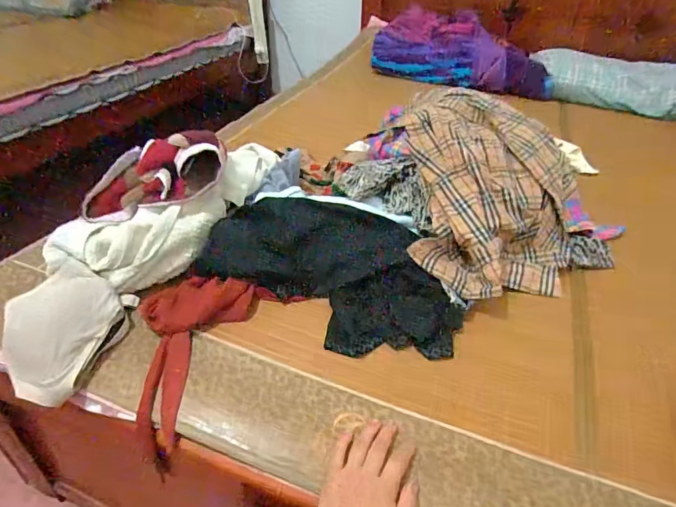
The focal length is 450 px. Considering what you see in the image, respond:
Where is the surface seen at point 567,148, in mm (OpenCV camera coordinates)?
(641, -295, 1257)

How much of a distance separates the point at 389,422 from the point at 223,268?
1.081ft

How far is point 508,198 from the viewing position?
2.456ft

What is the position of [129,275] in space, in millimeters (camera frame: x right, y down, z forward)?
(-305, 32, 658)

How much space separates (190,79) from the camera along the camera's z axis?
2025 mm

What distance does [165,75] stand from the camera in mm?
1883

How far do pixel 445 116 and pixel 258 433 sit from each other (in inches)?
24.23

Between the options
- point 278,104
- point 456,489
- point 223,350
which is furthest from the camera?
point 278,104

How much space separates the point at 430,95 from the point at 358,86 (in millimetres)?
649

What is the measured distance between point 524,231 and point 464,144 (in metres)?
0.181

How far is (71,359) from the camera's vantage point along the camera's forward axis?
573mm

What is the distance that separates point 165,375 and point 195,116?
1.763 m

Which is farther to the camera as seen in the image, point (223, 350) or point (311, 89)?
point (311, 89)

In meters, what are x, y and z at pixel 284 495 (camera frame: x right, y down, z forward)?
(-0.063, 0.283, 0.527)

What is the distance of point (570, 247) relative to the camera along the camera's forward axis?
32.81 inches

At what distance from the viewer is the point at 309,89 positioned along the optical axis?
1498 millimetres

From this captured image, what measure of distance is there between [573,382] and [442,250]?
0.857ft

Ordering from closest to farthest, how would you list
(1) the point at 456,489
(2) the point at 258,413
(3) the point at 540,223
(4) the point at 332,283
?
(1) the point at 456,489 → (2) the point at 258,413 → (4) the point at 332,283 → (3) the point at 540,223

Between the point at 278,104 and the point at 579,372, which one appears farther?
the point at 278,104

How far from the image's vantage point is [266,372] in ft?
1.997

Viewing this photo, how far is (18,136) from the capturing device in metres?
1.393

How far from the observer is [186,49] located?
1.993 meters

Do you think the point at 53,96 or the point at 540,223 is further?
the point at 53,96
